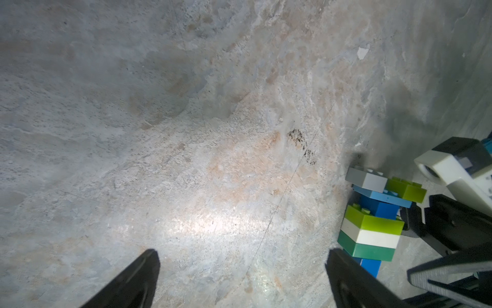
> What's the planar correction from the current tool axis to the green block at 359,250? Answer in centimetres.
right by 16.0 centimetres, then down by 12.6 centimetres
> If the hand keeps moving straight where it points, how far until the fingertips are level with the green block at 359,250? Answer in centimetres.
9.5 centimetres
